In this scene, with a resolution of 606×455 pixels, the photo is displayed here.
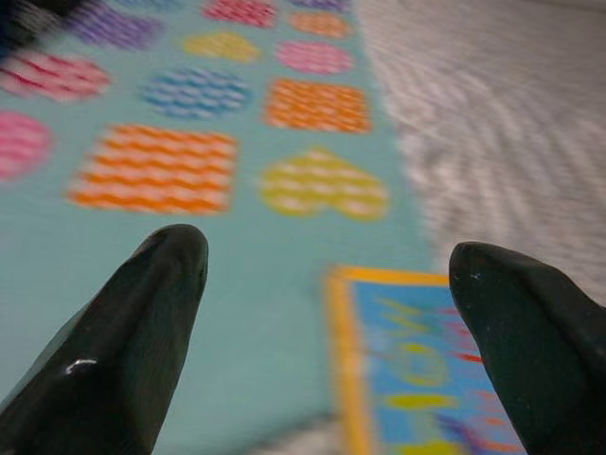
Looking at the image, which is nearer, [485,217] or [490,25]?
[485,217]

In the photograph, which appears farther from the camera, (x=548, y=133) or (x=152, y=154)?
(x=548, y=133)

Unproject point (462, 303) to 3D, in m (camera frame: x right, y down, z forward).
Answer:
(0.039, 0.019, 0.097)

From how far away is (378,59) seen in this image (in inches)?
26.56

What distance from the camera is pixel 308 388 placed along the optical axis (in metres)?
0.236

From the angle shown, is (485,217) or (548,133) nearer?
(485,217)

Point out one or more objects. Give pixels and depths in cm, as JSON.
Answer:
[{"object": "book", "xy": [426, 360], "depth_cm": 25.6}]

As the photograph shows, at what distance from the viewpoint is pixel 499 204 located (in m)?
0.414

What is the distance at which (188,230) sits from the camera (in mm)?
95

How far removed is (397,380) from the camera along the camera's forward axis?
0.794 ft

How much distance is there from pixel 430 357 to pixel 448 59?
2.100 feet

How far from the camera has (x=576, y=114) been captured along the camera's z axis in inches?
23.95

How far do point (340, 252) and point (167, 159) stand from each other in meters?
0.204

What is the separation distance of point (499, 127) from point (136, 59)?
1.728ft

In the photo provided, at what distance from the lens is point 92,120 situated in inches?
16.65

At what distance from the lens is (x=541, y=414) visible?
0.221 ft

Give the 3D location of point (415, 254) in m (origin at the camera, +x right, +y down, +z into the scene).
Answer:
(0.094, 0.023, 0.338)

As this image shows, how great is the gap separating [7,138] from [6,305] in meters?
0.213
